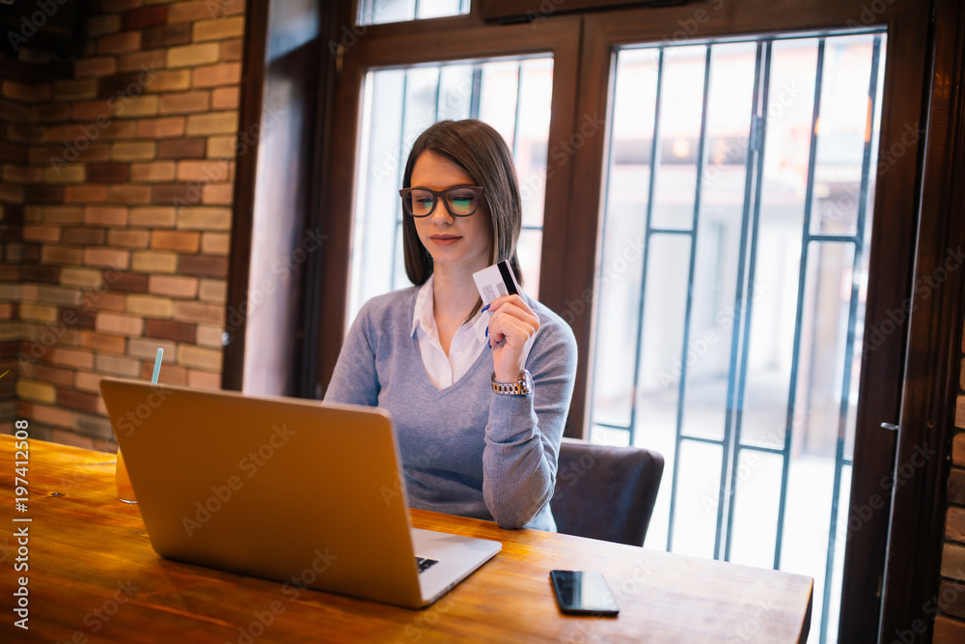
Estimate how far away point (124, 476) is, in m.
1.16
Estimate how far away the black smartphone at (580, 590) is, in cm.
83.9
